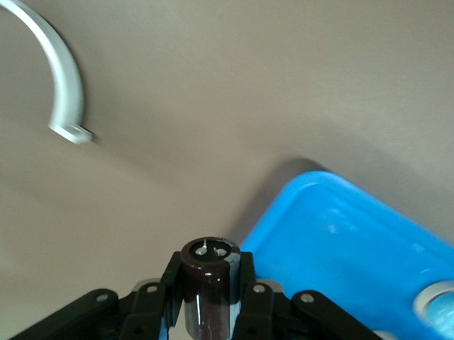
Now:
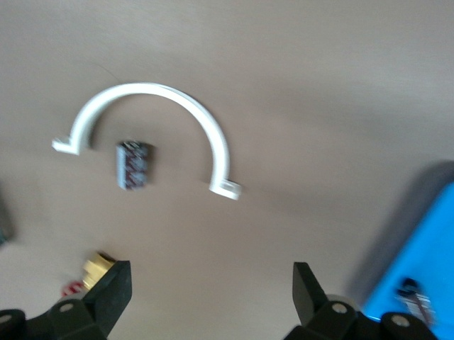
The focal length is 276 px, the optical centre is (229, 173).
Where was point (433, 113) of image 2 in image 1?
[290, 102]
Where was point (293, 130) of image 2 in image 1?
[151, 87]
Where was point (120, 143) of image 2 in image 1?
out of view
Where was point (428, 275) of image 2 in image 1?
[277, 276]
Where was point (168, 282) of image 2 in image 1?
[11, 230]
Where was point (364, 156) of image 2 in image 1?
[221, 132]
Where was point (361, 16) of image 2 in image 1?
out of view
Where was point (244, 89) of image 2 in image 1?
[104, 30]
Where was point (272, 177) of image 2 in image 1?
[126, 134]
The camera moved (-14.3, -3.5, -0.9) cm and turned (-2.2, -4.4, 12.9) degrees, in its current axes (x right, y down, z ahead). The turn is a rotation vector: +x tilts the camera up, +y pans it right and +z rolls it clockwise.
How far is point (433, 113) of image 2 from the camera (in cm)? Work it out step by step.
Same point in image 1: (290, 102)
Lens distortion: small
Corrected for the turn = (290, 102) rotated by (2.2, 4.4, -12.9) degrees = (294, 75)
Parallax in x = 294 - 433 = -139 px
Pixels from centre = 294 - 229 = 65 px
Depth = (focal length * move right - pixels from centre * move ahead) / parallax = (276 * (-14.3) - 65 * (-0.9)) / (-139) = (-3946.8 - (-58.5)) / (-139) = -3888.3 / (-139) = 28.0 cm
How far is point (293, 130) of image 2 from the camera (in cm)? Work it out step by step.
Same point in image 1: (151, 87)
Lens distortion: small
Corrected for the turn = (151, 87) rotated by (2.2, 4.4, -12.9) degrees = (154, 94)
Parallax in x = 154 - 293 = -139 px
Pixels from centre = 154 - 229 = -75 px
Depth = (focal length * move right - pixels from centre * move ahead) / parallax = (276 * (-14.3) - (-75) * (-0.9)) / (-139) = (-3946.8 - 67.5) / (-139) = -4014.3 / (-139) = 28.9 cm
